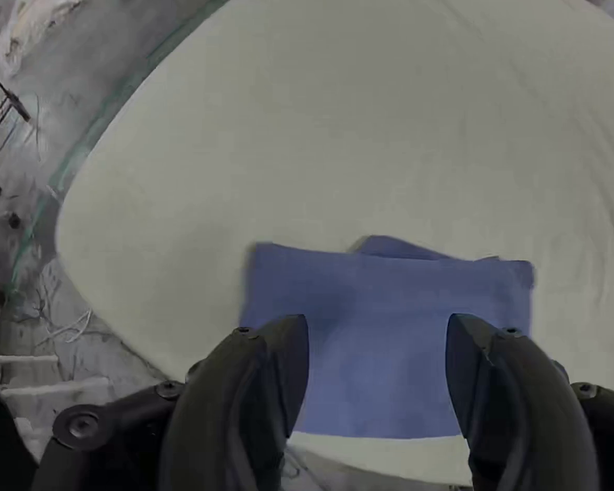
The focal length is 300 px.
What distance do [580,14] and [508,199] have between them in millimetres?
688

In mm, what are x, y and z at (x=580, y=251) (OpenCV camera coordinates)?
(296, 24, 233)

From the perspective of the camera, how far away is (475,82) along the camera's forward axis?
295mm

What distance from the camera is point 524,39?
1.026ft

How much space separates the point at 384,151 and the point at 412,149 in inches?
1.17

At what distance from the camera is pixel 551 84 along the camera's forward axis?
28.6 centimetres

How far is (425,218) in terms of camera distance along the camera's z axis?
263 millimetres

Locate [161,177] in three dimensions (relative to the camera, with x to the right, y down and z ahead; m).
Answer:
(-0.160, -0.065, 0.298)

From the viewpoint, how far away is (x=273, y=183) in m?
0.286

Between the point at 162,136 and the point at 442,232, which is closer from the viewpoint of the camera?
the point at 442,232

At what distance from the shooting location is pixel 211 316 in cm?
26.2

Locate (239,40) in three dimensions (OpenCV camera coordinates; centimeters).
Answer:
(-10.9, -27.6, 34.3)

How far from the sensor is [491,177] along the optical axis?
10.43 inches

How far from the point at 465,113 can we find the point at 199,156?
30.6cm

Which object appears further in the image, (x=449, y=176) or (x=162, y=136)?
(x=162, y=136)

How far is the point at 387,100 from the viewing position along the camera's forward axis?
0.298 m

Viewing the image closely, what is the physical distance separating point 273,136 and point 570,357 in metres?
0.395

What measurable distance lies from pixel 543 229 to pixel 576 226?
5.3 centimetres

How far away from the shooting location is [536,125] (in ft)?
0.896

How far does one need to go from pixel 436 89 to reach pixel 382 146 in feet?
0.374
